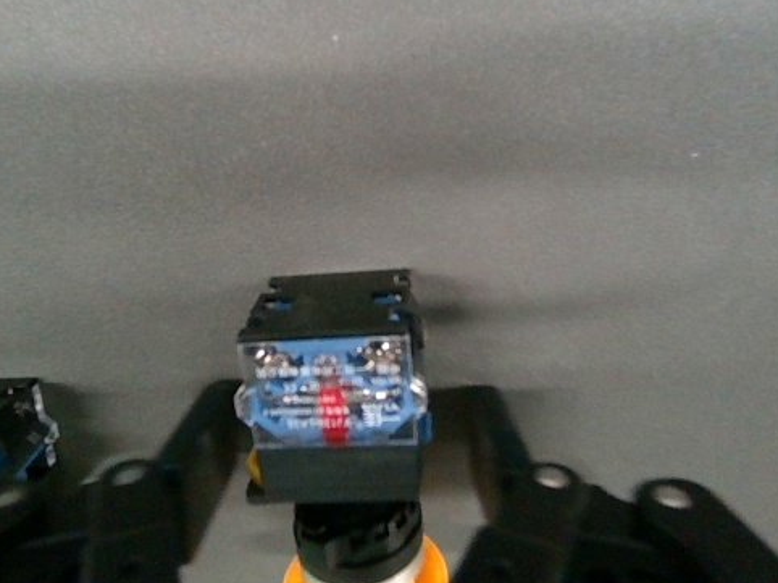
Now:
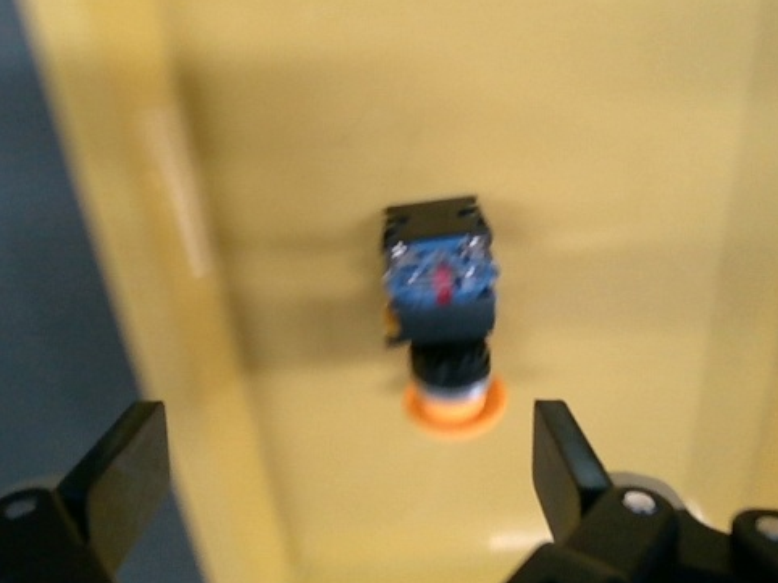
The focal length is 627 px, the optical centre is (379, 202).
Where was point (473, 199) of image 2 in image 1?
moved
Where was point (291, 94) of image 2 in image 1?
out of view
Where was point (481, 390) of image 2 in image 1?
moved
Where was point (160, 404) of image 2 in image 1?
on the gripper
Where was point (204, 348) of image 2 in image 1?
out of view
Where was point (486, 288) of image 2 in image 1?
moved
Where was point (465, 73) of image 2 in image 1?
out of view
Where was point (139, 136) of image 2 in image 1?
out of view
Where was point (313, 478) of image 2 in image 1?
out of view
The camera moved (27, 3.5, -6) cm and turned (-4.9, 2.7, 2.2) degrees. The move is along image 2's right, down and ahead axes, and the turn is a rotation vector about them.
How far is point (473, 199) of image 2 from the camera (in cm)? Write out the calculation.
In image 1: it moved, so can't triangulate
Depth by eye ≈ 21.8 cm
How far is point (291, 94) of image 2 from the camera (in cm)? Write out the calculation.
In image 1: out of view, so can't triangulate
Depth by eye ≈ 20.3 cm
